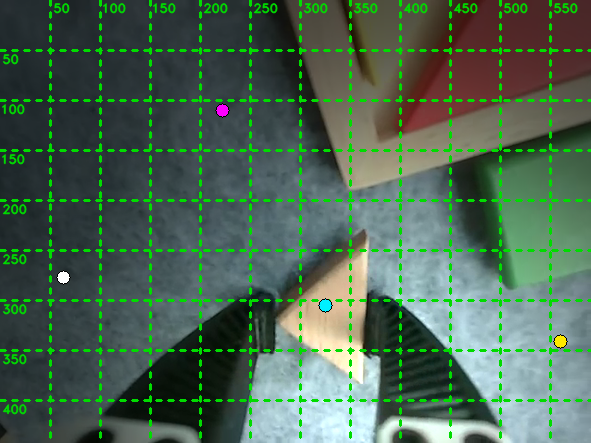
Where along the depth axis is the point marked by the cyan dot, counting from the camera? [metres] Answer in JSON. {"result_m": 0.10}
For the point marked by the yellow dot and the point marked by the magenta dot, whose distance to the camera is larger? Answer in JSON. {"result": "point marked by the yellow dot"}
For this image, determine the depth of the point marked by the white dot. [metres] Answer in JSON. {"result_m": 0.12}
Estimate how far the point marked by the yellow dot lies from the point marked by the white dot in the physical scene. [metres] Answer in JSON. {"result_m": 0.14}
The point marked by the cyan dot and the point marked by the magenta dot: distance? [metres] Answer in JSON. {"result_m": 0.05}
